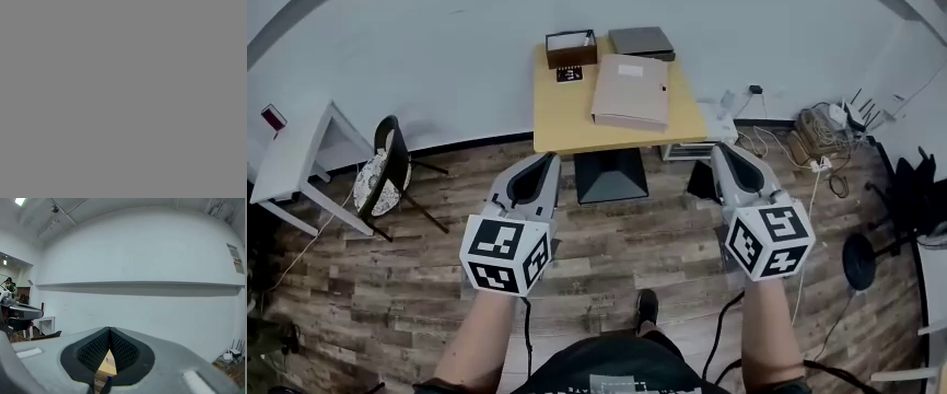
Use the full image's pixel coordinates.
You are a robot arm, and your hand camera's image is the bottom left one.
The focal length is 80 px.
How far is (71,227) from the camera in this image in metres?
1.418

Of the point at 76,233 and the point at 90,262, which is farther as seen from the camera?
the point at 76,233

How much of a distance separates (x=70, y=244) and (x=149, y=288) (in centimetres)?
186.8

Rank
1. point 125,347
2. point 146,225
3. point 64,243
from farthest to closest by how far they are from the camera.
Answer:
point 64,243
point 146,225
point 125,347

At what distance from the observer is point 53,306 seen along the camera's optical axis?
1438mm

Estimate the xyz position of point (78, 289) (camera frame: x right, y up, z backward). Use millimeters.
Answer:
(-815, 107, -1294)

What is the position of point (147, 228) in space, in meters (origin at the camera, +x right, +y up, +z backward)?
(0.431, 1.029, -0.941)

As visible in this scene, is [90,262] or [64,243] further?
[64,243]

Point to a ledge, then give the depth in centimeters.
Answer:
[143,285], 105.3 centimeters

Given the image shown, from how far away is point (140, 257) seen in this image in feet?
3.051

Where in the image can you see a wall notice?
[238,265]

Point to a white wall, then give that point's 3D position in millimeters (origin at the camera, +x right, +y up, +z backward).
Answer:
[153, 252], at (419, 555, -900)

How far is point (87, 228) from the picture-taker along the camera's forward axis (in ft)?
4.024

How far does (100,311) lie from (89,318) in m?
0.242

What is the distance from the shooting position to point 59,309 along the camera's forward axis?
1.381m

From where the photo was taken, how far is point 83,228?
1266 millimetres

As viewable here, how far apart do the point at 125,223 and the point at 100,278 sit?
3.556ft

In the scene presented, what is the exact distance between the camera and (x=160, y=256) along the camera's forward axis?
87.8 centimetres

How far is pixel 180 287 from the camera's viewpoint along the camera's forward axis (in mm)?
944

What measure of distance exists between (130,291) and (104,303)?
420mm
